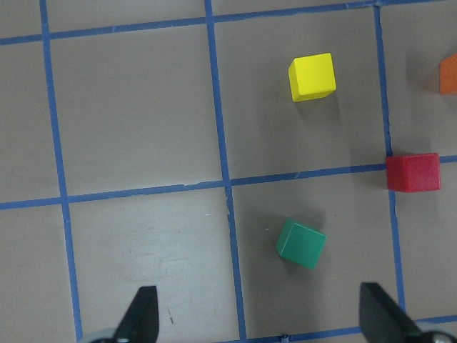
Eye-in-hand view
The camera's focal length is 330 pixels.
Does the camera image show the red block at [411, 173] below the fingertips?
no
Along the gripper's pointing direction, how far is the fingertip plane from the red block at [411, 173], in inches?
11.2 inches
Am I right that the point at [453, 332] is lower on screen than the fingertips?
yes
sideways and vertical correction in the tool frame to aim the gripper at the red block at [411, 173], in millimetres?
right 225 millimetres, up 25 millimetres
